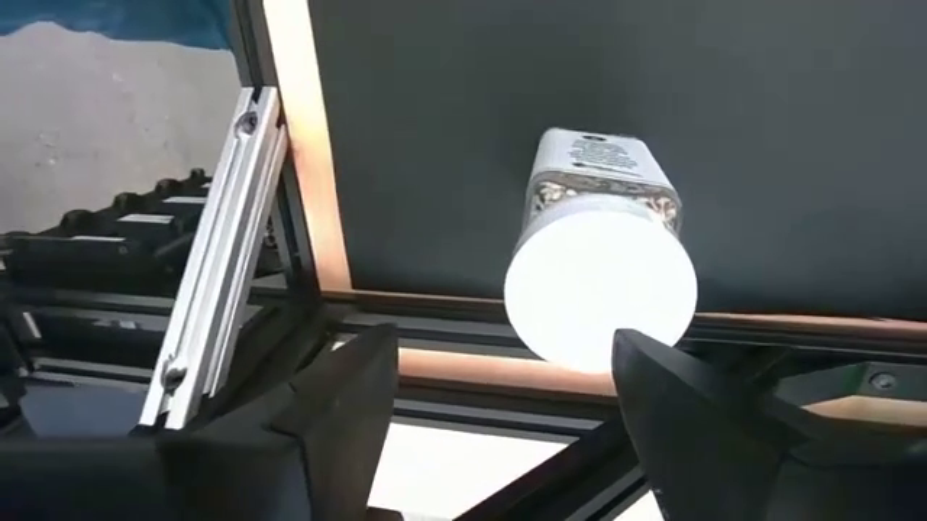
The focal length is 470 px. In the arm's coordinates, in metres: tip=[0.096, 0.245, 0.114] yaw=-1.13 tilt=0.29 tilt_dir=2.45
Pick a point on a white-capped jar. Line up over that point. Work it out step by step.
White-capped jar: pixel (600, 248)
Going straight down, the gripper lands at: (515, 326)
Error right in the picture ≈ 0.017 m
Error up in the picture ≈ 0.022 m
Picture right, in the arm's axes = (cos(yaw), sin(yaw)) = (cos(-1.13), sin(-1.13)) = (0.427, -0.904)
Picture up, in the arm's axes = (-sin(yaw), cos(yaw)) = (0.904, 0.427)
Move = error right × picture right + error up × picture up = 0.017 × (0.427, -0.904) + 0.022 × (0.904, 0.427) = (0.027, -0.006) m
New position = tip + move = (0.096, 0.245) + (0.027, -0.006) = (0.123, 0.239) m
Length of the move = √(0.027² + (-0.006)²) = 0.028 m
Lined up already (within 0.02 m)? 0.028 ≥ 0.02, so no
